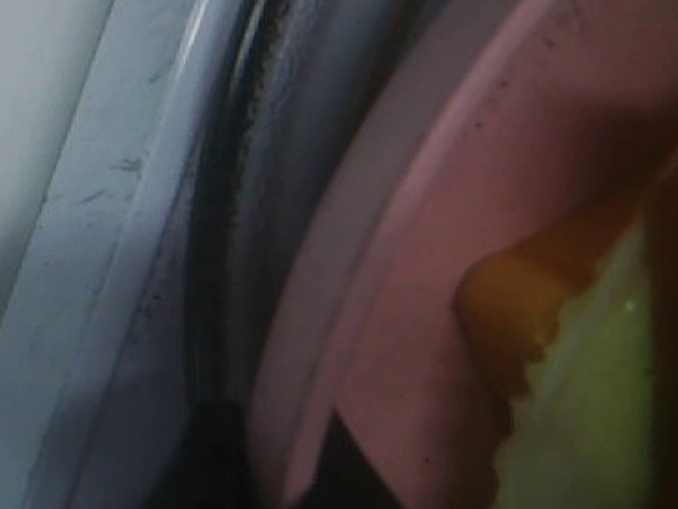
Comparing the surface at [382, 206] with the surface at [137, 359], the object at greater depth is the surface at [137, 359].
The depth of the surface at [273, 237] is 15.2 cm.
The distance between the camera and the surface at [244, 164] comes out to 14.5 cm.
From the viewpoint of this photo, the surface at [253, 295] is 15.2 cm away.
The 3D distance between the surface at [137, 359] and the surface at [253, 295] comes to 2.2 cm.
